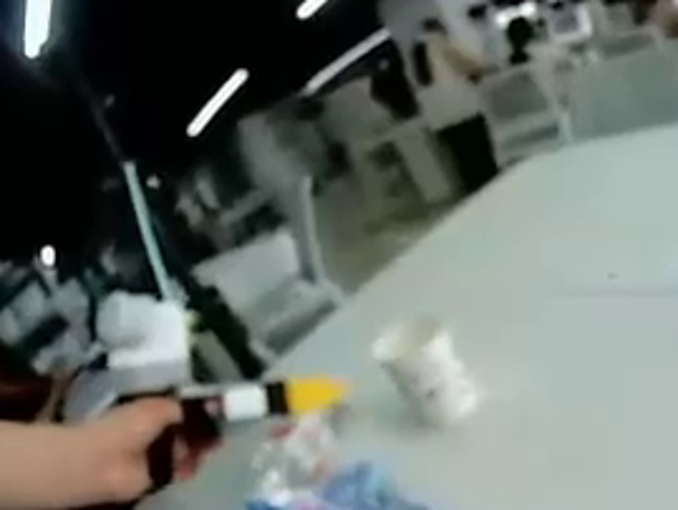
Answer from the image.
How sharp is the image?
The image is quite blurry and tilted.
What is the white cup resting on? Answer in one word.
Table
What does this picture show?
A hand holds a dark object with a yellow tip over a pale table with a white cup and some crumpled plastic, in a large room with people and chairs behind.
camera to the cup located at <429, 372> distance pls
Report lengths in inches.
approx. 16.4 in
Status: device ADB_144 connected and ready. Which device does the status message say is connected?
ADB_144
